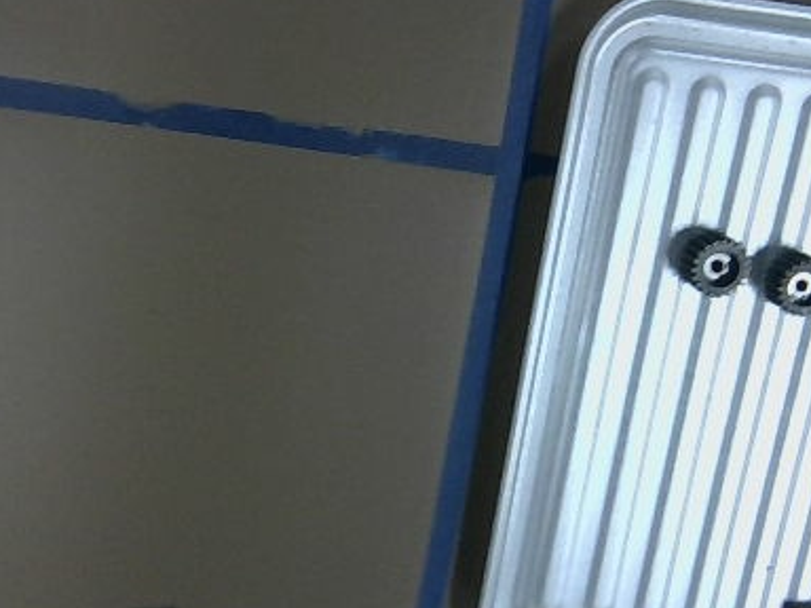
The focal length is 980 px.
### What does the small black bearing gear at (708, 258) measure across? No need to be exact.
3 centimeters

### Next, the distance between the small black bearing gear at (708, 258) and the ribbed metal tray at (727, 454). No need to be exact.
8 centimeters

